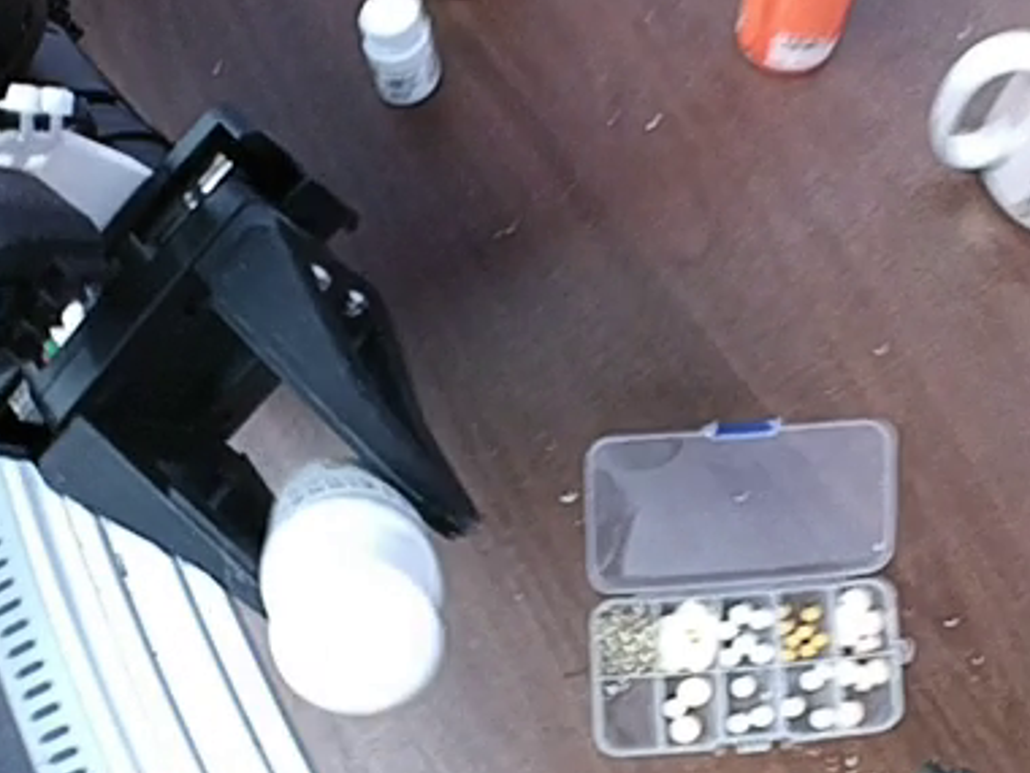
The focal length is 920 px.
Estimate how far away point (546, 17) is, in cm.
48.6
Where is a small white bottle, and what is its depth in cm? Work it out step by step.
Position in the image: (394, 20)
Edge pixels: (364, 53), (433, 37)
Apparent span = sqrt((433 - 364)**2 + (53 - 37)**2) = 71 px
Real span ~ 3.5 cm
Depth = focal length * real span / apparent span = 920 * 3.5 / 71 = 45.4 cm
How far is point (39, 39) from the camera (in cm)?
20.8
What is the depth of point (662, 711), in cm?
35.6
